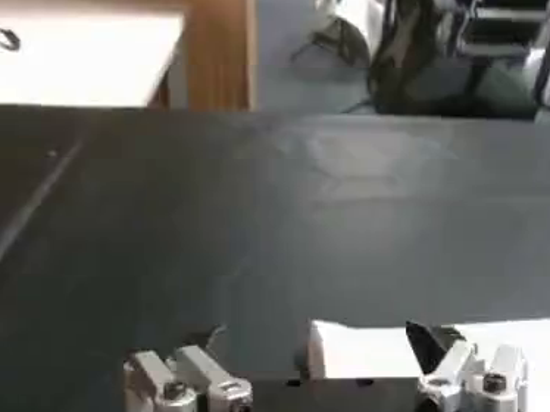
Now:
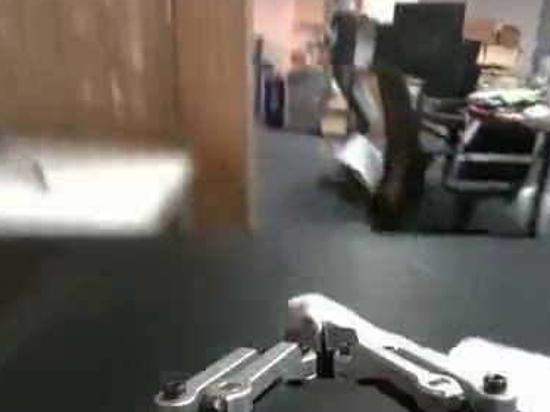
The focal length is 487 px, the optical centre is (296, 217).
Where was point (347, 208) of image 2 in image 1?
[345, 70]
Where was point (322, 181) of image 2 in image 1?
[316, 39]
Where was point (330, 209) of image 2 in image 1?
[325, 72]
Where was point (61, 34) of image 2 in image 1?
out of view
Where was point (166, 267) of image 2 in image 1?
[172, 155]
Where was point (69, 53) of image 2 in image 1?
out of view
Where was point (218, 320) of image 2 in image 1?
[237, 220]
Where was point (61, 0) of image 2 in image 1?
out of view
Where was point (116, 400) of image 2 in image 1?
[139, 318]
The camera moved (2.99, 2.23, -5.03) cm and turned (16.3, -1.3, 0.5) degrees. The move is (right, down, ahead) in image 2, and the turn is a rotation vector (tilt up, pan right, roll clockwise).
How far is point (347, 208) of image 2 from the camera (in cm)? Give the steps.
Same point in image 1: (345, 70)
Lens distortion: small
With the camera's turn undone = (345, 70) rotated by (-16.3, 1.3, -0.5) degrees = (353, 212)
Disparity in x = 353 - 347 = 6 px, too small to triangulate
Estimated depth ≈ 338.6 cm
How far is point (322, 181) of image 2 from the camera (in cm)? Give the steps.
Same point in image 1: (316, 39)
Lens distortion: small
With the camera's turn undone = (316, 39) rotated by (-16.3, 1.3, -0.5) degrees = (325, 185)
Disparity in y = 185 - 181 = 4 px, too small to triangulate
Estimated depth ≈ 404.9 cm
